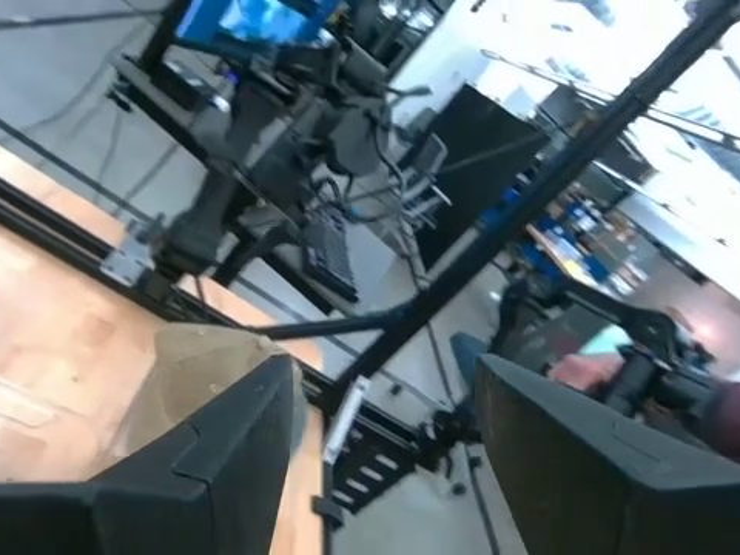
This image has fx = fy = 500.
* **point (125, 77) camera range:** 1.09 metres
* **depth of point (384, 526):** 2.18 metres
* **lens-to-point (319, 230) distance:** 1.28 metres
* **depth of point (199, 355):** 0.51 metres
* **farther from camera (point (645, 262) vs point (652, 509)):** point (645, 262)
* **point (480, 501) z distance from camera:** 2.87 metres
